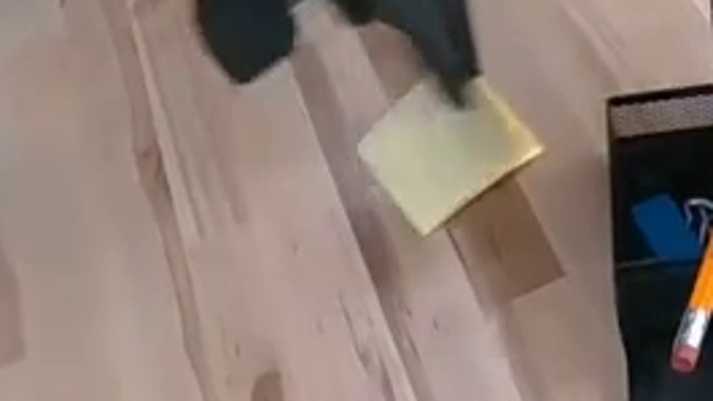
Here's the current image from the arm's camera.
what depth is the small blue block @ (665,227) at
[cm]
37.5
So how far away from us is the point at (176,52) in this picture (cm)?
59.0
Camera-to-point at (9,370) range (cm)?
48.7
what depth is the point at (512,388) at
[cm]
37.5
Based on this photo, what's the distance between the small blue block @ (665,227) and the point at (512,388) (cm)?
10.0
